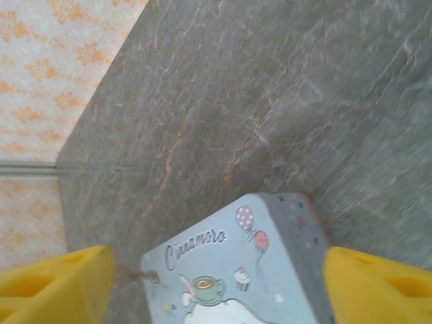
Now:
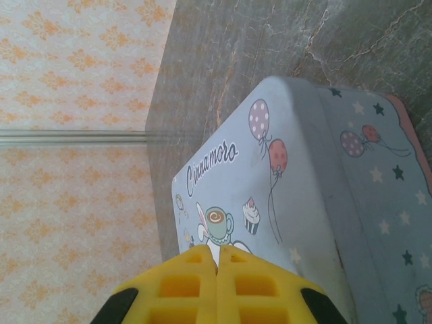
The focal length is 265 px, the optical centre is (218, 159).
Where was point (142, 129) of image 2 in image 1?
[52, 160]
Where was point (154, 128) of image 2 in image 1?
[74, 162]
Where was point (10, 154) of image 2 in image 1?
out of view
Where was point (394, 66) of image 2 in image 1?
[312, 157]
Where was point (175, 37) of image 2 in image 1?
[115, 82]
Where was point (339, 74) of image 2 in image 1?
[278, 154]
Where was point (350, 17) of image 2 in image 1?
[286, 121]
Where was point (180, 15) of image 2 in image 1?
[123, 64]
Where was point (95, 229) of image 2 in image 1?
out of view
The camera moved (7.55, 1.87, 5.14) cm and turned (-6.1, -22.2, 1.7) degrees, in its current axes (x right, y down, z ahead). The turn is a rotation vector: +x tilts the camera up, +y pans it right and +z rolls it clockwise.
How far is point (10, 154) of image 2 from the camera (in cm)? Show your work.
Same point in image 1: out of view, so can't triangulate
Estimated depth ≈ 70.1 cm
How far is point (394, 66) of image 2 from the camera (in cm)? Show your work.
Same point in image 1: (312, 157)
Lens distortion: small
With the camera's turn undone = (312, 157) rotated by (6.1, 22.2, -1.7) degrees = (455, 119)
Parallax in x = 455 - 394 = 61 px
Pixels from centre = 455 - 218 = 237 px
Depth = (focal length × move right - pixels from centre × move ahead) / parallax = (265 × 7.55 - 237 × 5.14) / 61 = (2000.75 - 1218.18) / 61 = 782.57 / 61 = 12.8 cm
